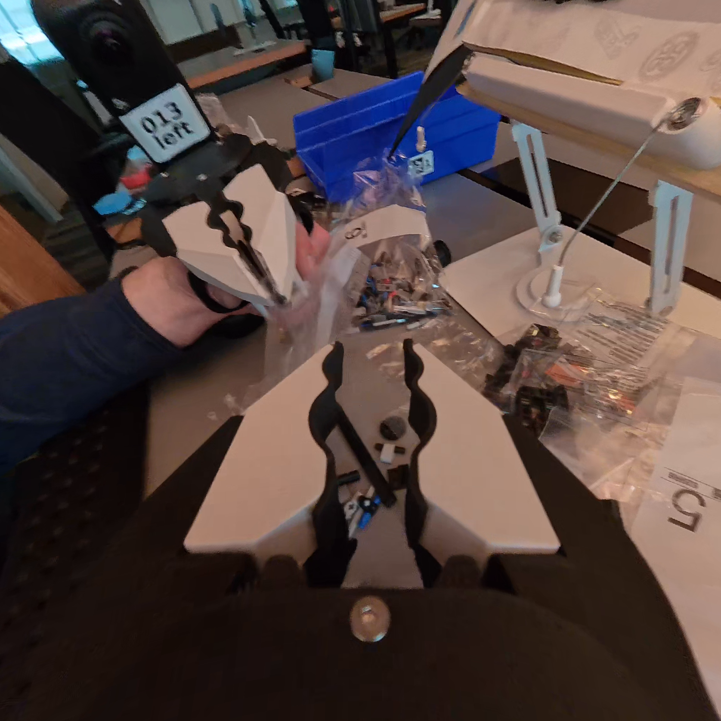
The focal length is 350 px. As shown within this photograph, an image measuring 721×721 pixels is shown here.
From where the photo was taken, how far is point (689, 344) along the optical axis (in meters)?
0.231

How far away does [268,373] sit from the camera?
0.356 m

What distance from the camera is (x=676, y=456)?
174 millimetres

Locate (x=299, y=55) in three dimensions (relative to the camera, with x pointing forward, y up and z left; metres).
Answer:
(1.603, 1.313, 0.256)

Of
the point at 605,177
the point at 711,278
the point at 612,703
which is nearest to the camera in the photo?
the point at 612,703

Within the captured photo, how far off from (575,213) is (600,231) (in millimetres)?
48

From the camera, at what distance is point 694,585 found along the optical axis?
5.57 inches

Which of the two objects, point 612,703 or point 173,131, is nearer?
point 612,703

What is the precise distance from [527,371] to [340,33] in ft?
15.817

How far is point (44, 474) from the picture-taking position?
305mm

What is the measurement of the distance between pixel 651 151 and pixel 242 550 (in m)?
0.224

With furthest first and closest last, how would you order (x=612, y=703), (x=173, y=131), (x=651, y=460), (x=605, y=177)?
(x=605, y=177) → (x=173, y=131) → (x=651, y=460) → (x=612, y=703)

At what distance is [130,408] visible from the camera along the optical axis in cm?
34.1

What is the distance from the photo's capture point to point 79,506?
0.877ft

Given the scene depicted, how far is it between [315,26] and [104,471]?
16.060 ft

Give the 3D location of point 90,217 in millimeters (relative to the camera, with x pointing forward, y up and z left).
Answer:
(1148, 435, 838)

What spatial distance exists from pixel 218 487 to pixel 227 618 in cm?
2.9

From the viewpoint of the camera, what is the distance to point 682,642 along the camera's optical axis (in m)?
0.046

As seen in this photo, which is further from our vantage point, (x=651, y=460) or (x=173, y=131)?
(x=173, y=131)

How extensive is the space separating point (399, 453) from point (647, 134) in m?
0.222

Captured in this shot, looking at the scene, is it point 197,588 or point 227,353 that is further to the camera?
point 227,353

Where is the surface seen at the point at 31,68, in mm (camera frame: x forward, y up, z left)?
(4308, 3274, 3719)

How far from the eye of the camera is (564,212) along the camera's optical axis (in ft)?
1.412
